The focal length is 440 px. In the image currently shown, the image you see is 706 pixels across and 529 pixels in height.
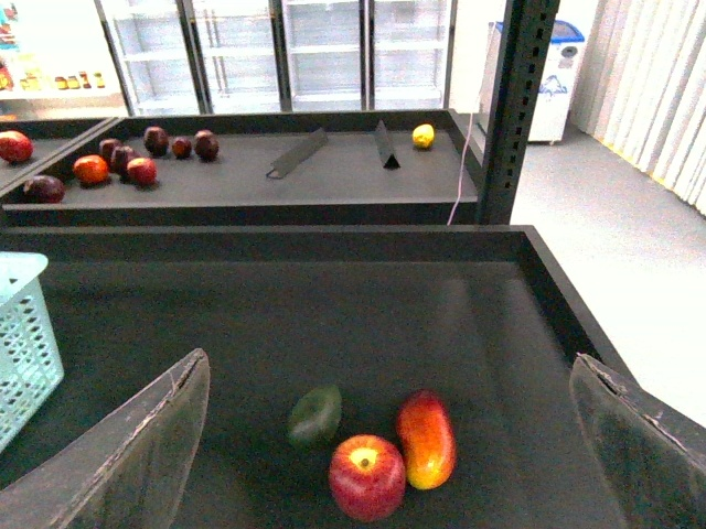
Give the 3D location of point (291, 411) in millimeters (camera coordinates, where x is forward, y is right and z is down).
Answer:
(542, -76, 175)

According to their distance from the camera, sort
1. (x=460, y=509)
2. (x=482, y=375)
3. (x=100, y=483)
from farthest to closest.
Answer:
(x=482, y=375) → (x=460, y=509) → (x=100, y=483)

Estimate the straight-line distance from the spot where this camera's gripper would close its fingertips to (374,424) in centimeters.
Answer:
47.4

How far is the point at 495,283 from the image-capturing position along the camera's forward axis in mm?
802

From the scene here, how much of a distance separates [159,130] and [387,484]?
134.6 centimetres

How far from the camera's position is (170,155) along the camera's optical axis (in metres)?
1.395

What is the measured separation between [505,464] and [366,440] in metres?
0.167

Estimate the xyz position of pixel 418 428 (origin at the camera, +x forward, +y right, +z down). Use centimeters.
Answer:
(49.7, 7.4, 18.0)

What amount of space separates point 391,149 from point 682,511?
1279 mm

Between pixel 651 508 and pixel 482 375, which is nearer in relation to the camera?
pixel 651 508

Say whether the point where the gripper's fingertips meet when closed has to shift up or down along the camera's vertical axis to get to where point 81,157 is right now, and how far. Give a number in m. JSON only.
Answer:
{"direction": "up", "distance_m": 0.359}

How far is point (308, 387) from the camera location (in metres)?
0.598

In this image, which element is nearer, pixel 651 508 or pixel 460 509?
pixel 651 508

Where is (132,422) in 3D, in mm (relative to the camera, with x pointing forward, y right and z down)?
(73, -37, 26)

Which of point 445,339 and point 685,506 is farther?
point 445,339

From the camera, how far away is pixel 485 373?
2.052ft

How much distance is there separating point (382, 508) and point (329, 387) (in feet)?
0.529

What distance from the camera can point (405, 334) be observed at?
69.9 centimetres

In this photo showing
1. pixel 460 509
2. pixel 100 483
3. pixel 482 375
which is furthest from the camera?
pixel 482 375

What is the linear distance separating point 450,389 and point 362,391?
12.0 cm

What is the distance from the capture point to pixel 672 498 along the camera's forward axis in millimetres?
71

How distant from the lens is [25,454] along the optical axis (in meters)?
0.522

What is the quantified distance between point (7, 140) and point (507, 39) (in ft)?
4.865

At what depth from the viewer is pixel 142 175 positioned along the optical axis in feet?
3.881

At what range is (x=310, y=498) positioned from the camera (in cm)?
46.6

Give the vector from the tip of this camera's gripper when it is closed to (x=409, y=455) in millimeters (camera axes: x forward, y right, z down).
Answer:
(380, 54, 182)

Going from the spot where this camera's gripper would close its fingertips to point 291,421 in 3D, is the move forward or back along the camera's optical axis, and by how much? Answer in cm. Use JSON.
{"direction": "forward", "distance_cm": 42.1}
